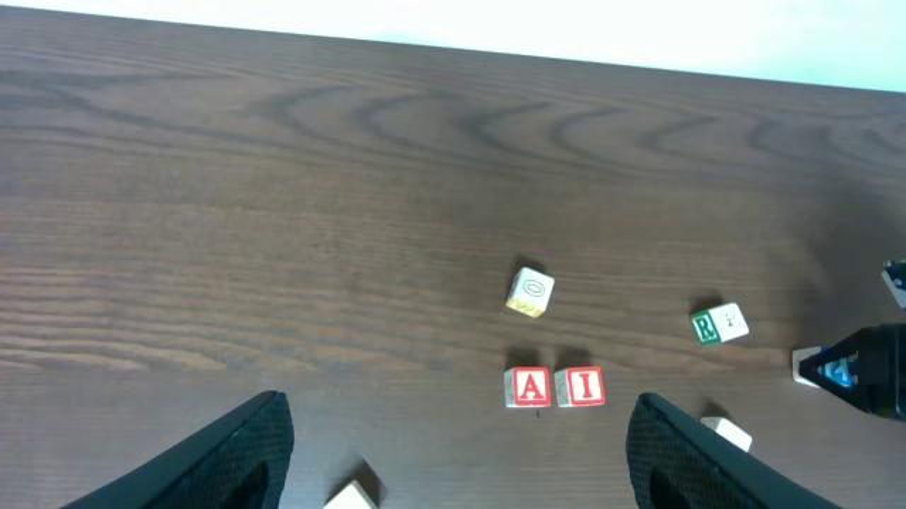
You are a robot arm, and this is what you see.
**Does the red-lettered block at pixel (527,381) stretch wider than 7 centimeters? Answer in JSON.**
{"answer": false}

